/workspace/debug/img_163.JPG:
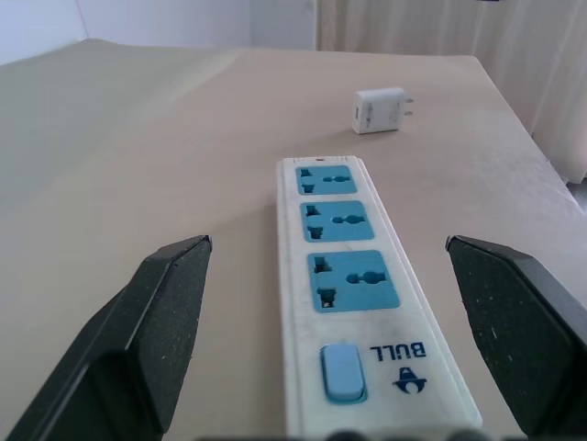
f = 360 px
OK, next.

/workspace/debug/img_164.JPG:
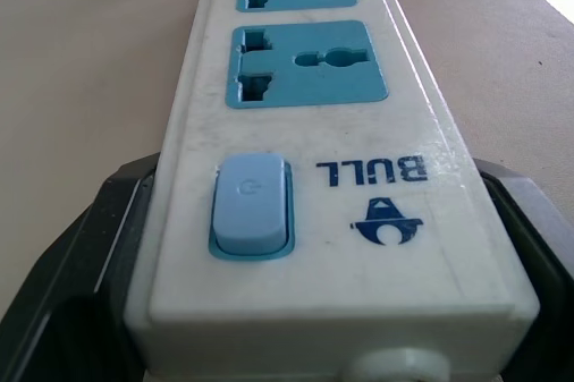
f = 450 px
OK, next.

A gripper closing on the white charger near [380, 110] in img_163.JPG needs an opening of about 4.9 cm.
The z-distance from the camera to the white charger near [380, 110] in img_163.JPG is 33.4 cm.
